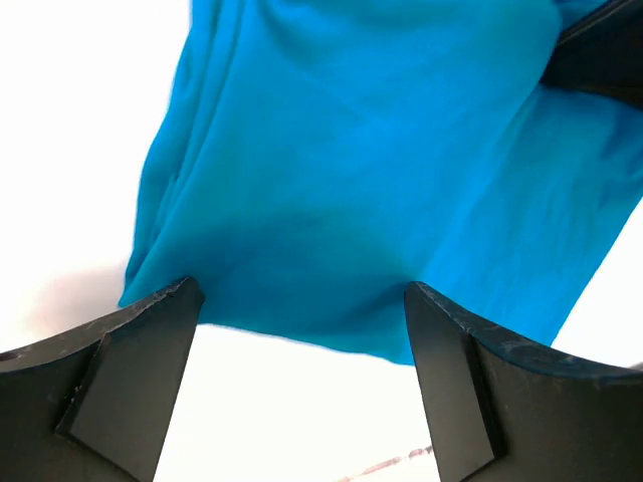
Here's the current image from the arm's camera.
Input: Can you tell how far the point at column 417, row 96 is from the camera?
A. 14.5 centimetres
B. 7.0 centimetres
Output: A
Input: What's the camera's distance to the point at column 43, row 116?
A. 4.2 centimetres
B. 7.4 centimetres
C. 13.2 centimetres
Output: C
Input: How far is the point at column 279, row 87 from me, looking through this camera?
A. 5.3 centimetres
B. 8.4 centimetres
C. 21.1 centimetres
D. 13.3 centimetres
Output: D
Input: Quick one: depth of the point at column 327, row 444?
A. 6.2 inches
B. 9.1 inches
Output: B
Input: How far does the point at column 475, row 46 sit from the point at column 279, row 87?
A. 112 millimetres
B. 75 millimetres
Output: B
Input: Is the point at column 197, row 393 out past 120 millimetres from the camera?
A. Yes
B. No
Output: A
